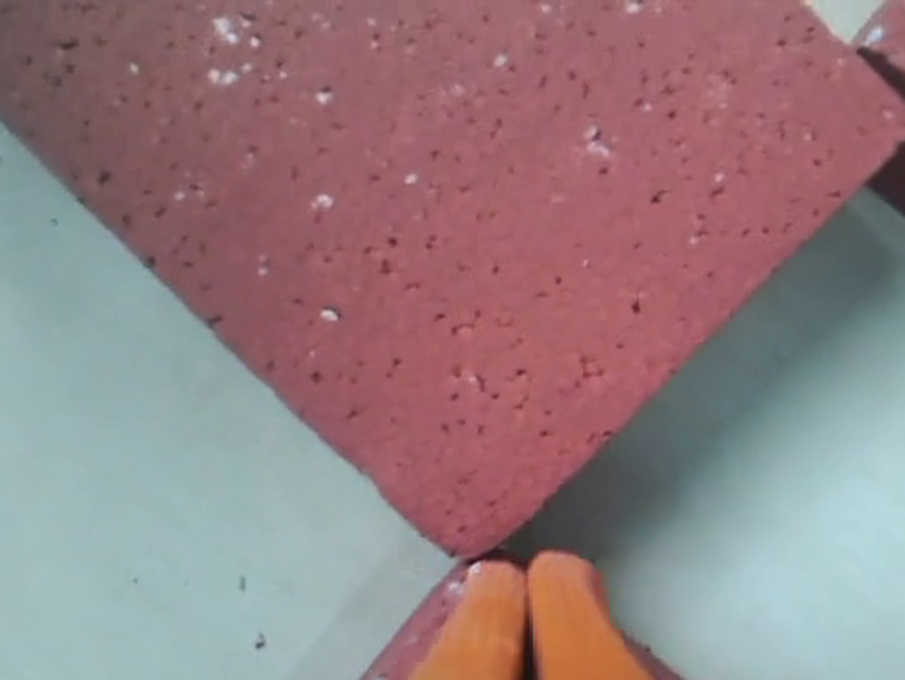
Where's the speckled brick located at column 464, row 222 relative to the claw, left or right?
Should be left.
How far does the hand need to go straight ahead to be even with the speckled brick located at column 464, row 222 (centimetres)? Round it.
About 6 centimetres along the axis.
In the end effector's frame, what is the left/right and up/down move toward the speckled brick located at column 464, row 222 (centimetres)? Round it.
The gripper should go 1 centimetre to the left and 4 centimetres up.
